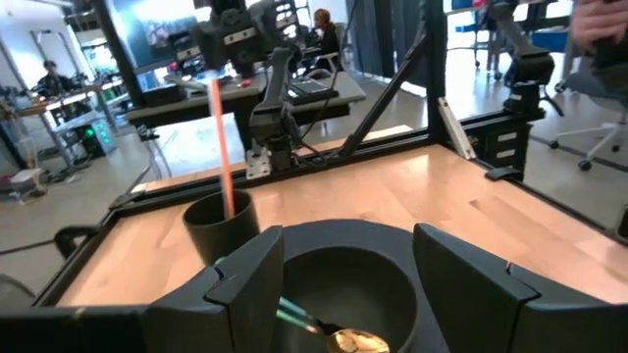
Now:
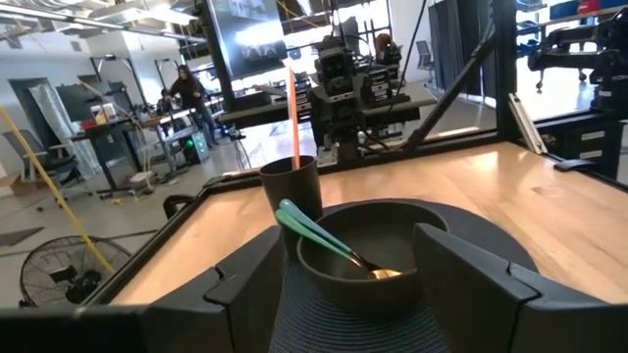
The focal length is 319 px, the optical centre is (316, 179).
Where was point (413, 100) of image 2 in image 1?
[342, 96]
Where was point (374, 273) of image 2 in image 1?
[336, 338]
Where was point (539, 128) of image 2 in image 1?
[465, 131]
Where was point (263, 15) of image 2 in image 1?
out of view
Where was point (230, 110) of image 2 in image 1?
[137, 105]
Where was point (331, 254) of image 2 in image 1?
[281, 318]
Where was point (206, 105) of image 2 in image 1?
[107, 88]
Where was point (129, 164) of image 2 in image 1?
[6, 160]
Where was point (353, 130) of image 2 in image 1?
[285, 139]
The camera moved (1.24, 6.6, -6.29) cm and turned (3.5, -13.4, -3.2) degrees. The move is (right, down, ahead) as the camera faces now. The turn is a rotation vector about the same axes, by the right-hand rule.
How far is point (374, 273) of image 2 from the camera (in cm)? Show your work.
Match in image 1: (336, 338)
Lens distortion: small
With the camera's turn undone = (336, 338) rotated by (-3.5, 13.4, 3.2) degrees = (405, 374)
Disparity in y = 374 − 273 = 101 px
Pixels from centre = 374 − 179 = 195 px
Depth = (focal length × move down − pixels from centre × move ahead) ÷ disparity = (319 × 6.6 − 195 × (-6.29)) ÷ 101 = (2105.4 − (-1226.55)) ÷ 101 = 3331.95 ÷ 101 = 33.0 cm
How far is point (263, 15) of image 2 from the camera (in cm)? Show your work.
Match in image 1: out of view, so can't triangulate
Depth by eye ≈ 137.6 cm
